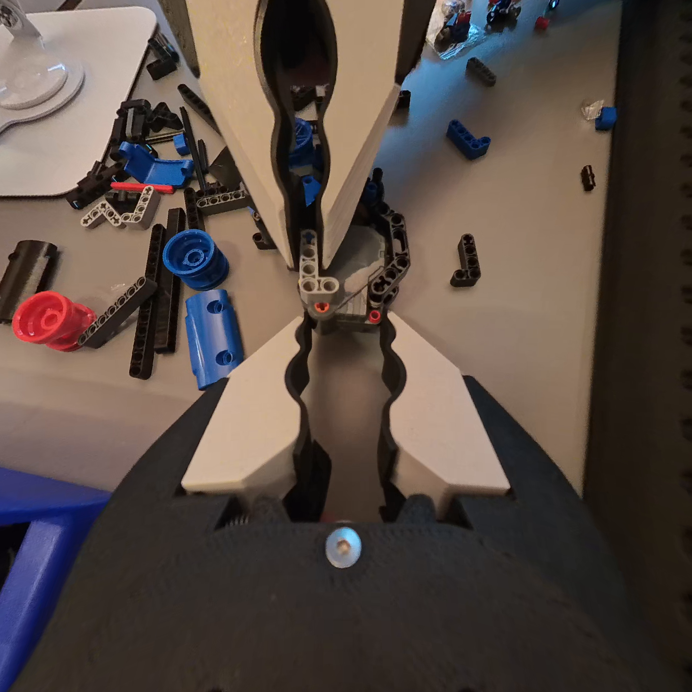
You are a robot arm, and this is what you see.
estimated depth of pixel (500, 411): 80mm
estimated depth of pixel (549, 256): 173mm
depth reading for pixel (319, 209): 106mm
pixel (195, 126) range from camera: 228mm
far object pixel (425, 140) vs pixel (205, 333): pixel (425, 140)
